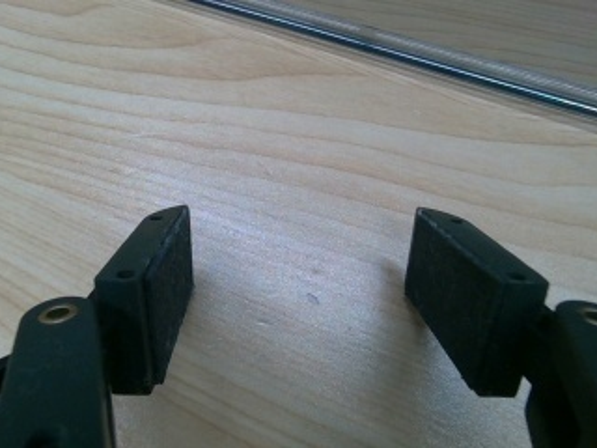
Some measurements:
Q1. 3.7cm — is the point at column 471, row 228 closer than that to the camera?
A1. no

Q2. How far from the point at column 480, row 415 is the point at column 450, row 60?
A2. Around 119mm, point to point.

